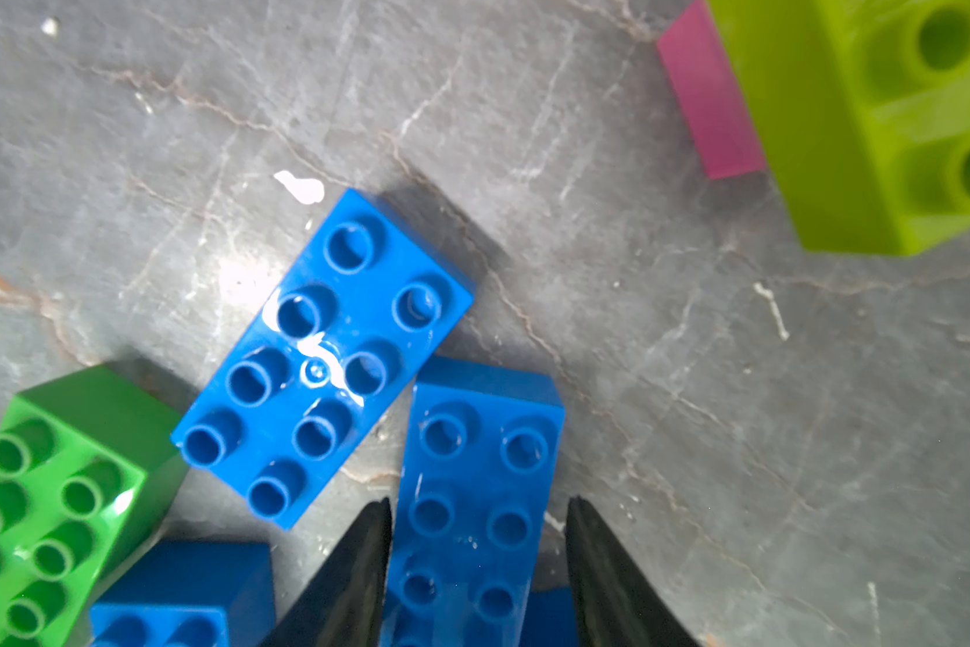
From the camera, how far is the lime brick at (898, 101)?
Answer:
5.2 centimetres
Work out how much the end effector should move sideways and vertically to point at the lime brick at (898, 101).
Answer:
right: 5.5 centimetres; up: 8.6 centimetres
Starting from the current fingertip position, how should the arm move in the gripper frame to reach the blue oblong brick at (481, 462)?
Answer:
left: 0.0 centimetres; up: 2.2 centimetres; back: 0.4 centimetres
